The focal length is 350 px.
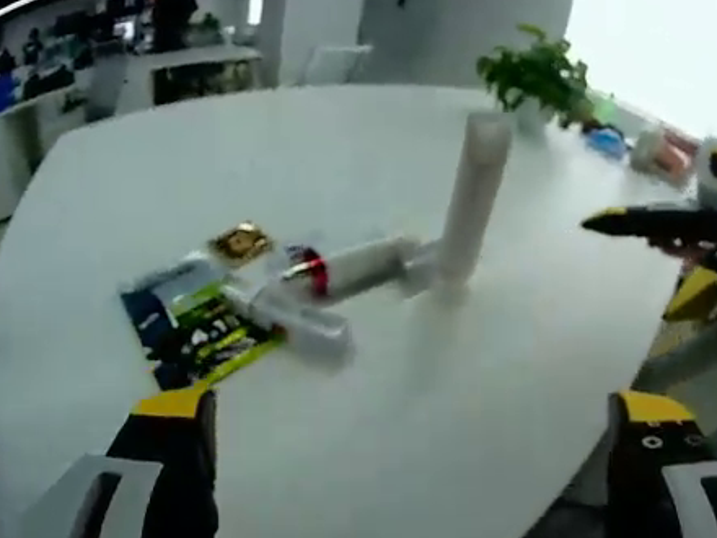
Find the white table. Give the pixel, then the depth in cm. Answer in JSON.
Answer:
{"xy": [369, 520], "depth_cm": 18.1}

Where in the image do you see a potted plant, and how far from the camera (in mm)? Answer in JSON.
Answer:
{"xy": [536, 75], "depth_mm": 767}

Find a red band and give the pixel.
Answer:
[316,273]

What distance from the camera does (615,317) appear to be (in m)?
0.328

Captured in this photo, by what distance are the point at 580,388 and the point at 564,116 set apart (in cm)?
93.9

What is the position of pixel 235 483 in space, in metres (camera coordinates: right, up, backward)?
(-0.088, -0.145, -0.192)

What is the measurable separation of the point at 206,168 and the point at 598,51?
250.2 cm

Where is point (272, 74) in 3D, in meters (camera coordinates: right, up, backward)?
(-0.778, 1.605, -2.539)

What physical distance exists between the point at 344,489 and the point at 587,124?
4.876ft

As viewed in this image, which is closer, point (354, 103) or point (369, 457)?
point (369, 457)

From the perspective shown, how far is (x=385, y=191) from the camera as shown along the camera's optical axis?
0.514 metres

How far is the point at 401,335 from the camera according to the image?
30.7 cm

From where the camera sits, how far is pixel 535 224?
0.482 metres

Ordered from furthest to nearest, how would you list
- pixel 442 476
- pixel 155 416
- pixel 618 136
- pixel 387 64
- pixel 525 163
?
pixel 387 64
pixel 618 136
pixel 525 163
pixel 442 476
pixel 155 416

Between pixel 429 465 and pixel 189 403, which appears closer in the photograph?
pixel 189 403

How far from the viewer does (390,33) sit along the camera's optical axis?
294.5 centimetres

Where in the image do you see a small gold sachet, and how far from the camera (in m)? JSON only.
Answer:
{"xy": [240, 242], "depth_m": 0.386}

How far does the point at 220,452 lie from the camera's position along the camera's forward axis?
0.684ft

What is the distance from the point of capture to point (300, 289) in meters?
0.324

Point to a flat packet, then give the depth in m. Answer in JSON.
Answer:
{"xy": [199, 325], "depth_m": 0.288}

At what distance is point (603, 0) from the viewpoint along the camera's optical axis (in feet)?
4.455

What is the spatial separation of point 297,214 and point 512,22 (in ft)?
8.820
